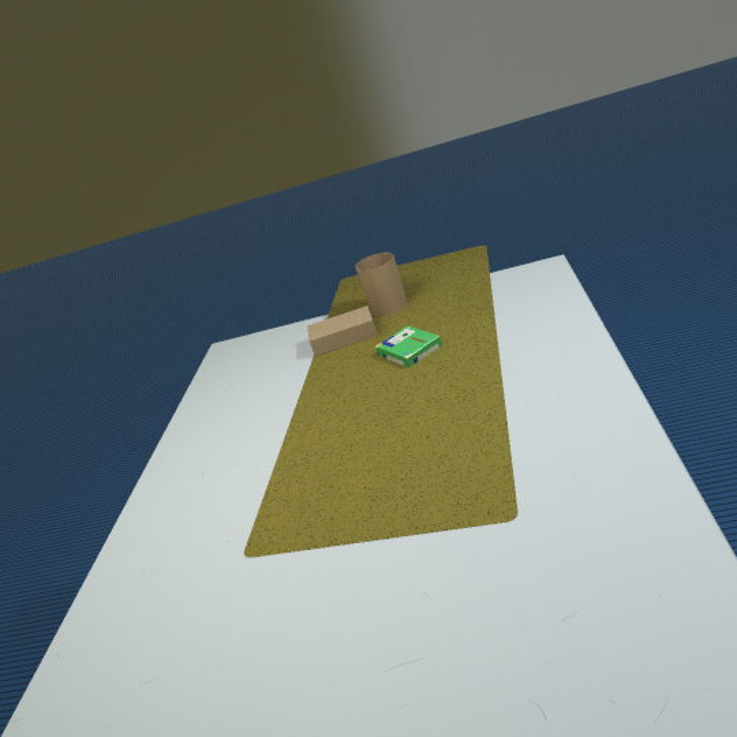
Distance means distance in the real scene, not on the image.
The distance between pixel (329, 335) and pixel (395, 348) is 109 millimeters.
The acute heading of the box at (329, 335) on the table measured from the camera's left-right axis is 8 degrees.
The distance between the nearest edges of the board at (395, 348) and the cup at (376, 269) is 79 millimeters.
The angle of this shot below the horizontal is 28 degrees.
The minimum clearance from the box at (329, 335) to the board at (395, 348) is 43 millimeters.
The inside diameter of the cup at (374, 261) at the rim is 54 millimeters.
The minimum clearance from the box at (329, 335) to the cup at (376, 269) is 13 millimeters.
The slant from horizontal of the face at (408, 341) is 1 degree.
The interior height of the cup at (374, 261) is 66 millimeters.
